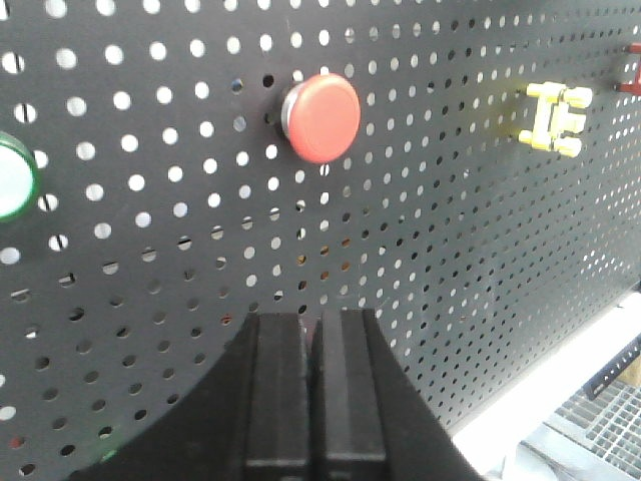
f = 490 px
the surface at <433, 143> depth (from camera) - 307 mm
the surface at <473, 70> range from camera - 310 mm
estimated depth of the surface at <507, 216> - 392 mm
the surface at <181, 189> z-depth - 212 mm
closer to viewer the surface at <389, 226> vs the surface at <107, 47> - The surface at <107, 47>
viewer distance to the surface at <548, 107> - 324 mm
